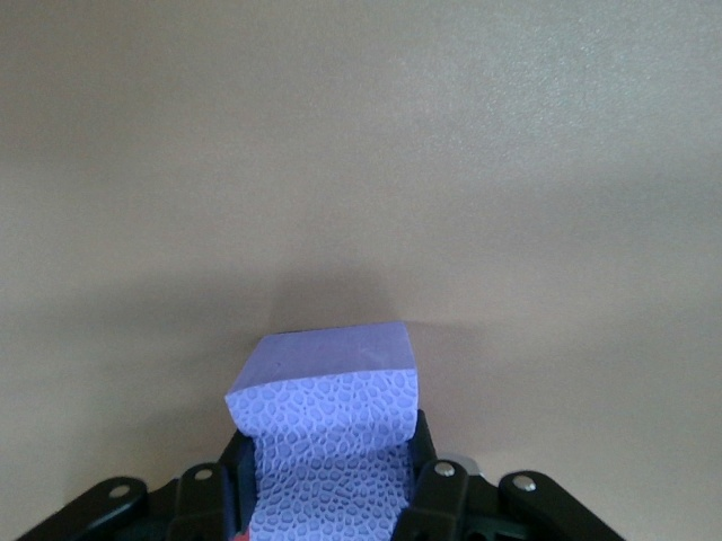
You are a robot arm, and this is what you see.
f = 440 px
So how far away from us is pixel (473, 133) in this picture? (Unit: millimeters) It's 175 mm away.
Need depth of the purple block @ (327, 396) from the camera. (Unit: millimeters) 131 mm.
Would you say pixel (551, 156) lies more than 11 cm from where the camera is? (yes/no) Yes.
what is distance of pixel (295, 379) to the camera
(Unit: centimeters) It's roughly 13.2 cm from the lens.
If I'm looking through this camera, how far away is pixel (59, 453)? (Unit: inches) The camera is 8.2 in from pixel (59, 453).
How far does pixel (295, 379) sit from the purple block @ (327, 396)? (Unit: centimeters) Around 1.1 cm, point to point.
